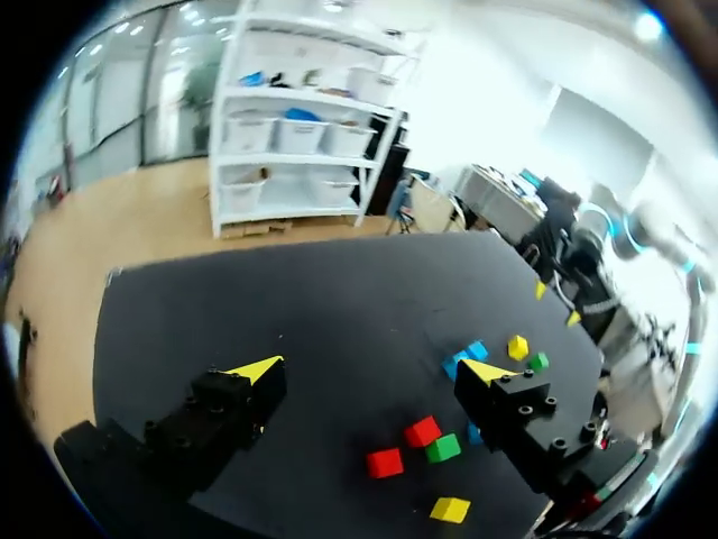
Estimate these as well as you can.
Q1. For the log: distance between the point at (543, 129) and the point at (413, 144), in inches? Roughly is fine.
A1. approx. 95 in

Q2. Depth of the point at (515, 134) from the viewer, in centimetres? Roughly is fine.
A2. approx. 259 cm

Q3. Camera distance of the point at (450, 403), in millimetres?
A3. approx. 295 mm

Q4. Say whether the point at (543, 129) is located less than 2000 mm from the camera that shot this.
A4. nope

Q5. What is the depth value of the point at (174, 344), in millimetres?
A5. approx. 225 mm

